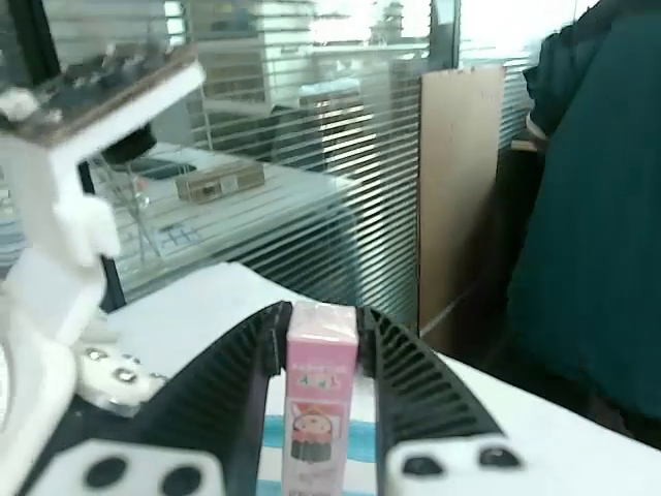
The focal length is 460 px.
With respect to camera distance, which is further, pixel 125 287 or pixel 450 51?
pixel 450 51

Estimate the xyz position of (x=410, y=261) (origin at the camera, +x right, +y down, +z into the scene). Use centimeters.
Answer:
(18.6, 3.7, 124.6)

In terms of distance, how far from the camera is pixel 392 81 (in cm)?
107.2

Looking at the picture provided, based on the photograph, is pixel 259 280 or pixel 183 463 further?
pixel 259 280

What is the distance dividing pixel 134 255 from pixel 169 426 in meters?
0.709

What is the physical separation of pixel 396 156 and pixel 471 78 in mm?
356

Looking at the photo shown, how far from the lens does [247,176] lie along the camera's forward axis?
0.844 meters

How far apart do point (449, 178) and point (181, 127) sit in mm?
778

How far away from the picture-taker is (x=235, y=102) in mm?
798

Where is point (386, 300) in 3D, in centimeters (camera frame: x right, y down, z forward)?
(11.7, 13.3, 119.5)

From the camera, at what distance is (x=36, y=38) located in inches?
21.45

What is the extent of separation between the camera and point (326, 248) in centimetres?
101.3

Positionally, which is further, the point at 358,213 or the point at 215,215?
the point at 358,213

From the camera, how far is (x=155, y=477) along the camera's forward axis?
71 millimetres

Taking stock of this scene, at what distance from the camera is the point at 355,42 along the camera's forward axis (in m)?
0.964

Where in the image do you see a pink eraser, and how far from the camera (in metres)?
(321, 383), 0.124 metres

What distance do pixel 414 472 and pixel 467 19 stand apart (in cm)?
136.1

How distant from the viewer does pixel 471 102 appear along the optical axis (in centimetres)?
129.3
